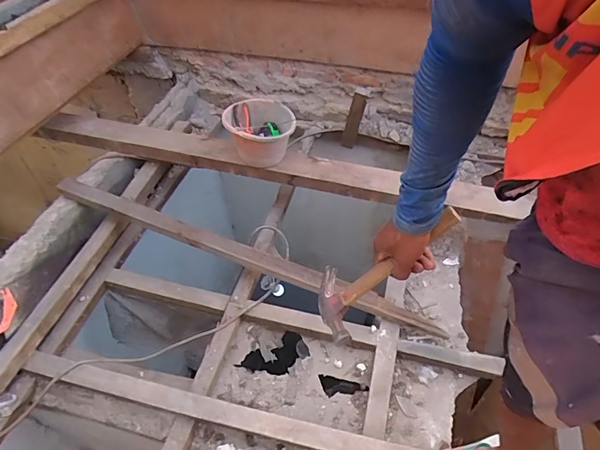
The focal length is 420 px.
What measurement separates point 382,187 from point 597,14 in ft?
4.21

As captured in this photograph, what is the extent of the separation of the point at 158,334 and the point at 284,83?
1.19 metres

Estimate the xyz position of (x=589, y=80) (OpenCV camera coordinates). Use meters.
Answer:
(0.147, -0.074, 0.208)

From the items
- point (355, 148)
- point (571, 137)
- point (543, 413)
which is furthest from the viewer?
point (355, 148)

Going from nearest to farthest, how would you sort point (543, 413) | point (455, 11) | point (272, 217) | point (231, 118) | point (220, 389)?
point (455, 11) < point (543, 413) < point (220, 389) < point (231, 118) < point (272, 217)

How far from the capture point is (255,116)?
157.9 cm

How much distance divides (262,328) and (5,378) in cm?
72.3

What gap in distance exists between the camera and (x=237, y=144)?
154.9 cm

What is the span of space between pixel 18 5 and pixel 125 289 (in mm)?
1164

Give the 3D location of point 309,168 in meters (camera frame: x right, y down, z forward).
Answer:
(0.034, -0.202, 1.506)

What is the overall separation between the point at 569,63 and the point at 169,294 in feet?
4.49

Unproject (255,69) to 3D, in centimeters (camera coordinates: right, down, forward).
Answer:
(-20.6, -72.1, 195.3)

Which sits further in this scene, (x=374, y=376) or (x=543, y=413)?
(x=374, y=376)

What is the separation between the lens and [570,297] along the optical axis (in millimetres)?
503

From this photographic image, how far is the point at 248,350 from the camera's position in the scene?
1339 mm

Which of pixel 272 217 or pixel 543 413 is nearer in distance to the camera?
pixel 543 413

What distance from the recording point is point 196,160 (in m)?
1.58

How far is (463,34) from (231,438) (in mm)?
1131

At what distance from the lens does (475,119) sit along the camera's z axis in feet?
1.56

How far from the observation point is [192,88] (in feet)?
6.61

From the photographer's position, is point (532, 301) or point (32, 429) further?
point (32, 429)

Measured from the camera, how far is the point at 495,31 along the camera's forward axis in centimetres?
32.5

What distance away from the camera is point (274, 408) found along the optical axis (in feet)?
3.95
